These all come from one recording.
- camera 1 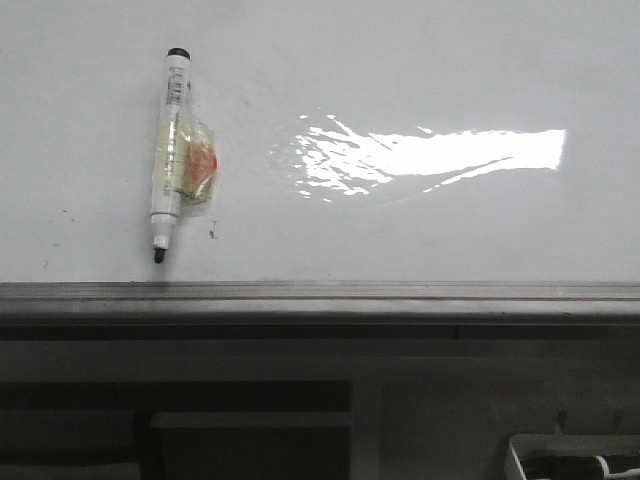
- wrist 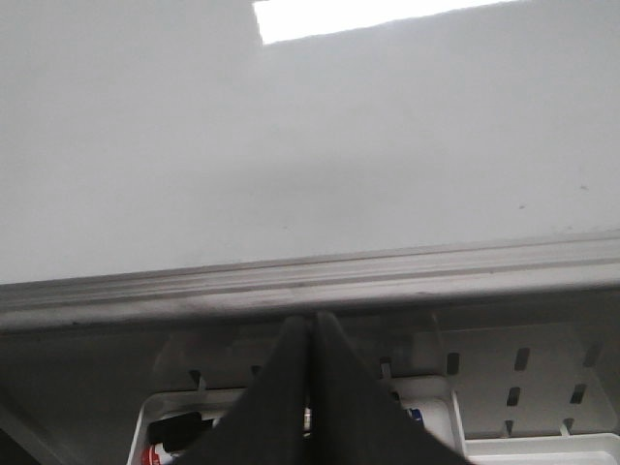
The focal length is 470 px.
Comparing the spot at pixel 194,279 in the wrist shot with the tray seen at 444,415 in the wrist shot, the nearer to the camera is the spot at pixel 194,279 in the wrist shot.
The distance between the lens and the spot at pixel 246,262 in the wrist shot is 18.9 cm.
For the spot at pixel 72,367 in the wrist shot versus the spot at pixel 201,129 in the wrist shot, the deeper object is the spot at pixel 72,367 in the wrist shot.
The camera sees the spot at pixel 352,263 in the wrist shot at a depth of 17.9 cm.
